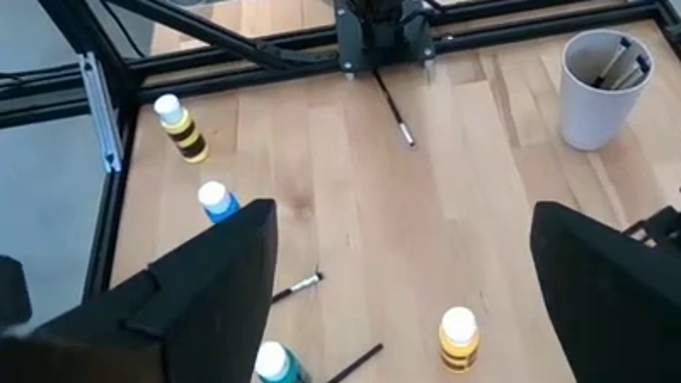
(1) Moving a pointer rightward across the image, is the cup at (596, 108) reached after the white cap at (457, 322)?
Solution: yes
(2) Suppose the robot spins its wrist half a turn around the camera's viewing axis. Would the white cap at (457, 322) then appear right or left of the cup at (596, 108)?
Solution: right
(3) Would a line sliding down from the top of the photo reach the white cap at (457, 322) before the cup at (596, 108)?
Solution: no
